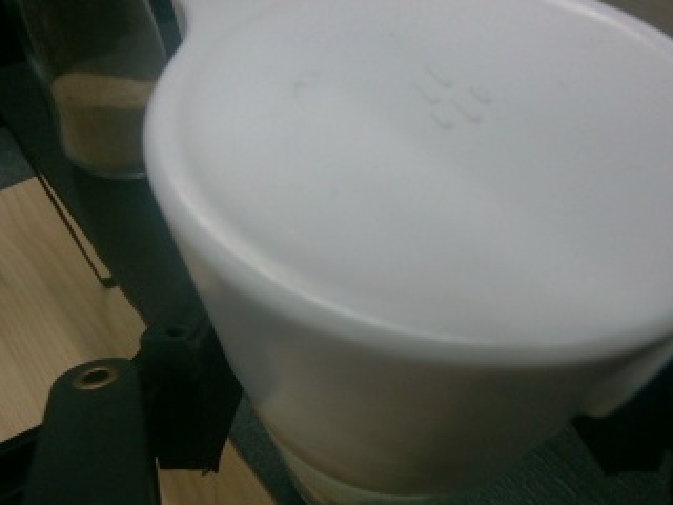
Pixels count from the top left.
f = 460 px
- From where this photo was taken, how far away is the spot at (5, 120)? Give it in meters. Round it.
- I'd estimate 0.23 meters.
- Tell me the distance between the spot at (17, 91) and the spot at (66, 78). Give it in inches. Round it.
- I get 4 inches.
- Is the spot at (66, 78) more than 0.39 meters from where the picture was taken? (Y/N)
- N
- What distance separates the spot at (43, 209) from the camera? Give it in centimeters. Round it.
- Estimated at 46 centimeters.
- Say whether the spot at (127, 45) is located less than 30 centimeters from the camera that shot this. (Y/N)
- Y
